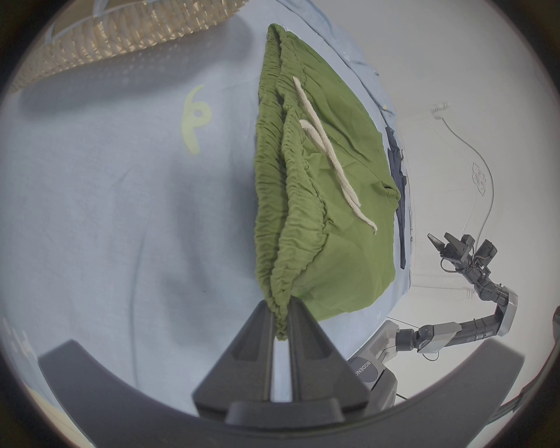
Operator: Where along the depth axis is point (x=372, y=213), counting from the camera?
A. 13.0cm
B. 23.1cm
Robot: B
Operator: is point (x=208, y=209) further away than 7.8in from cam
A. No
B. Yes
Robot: A
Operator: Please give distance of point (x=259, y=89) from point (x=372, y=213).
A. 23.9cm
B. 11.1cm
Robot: A
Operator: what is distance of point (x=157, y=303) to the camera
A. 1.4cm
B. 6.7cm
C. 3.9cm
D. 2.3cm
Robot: B
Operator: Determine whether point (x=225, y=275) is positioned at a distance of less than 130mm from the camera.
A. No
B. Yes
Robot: B
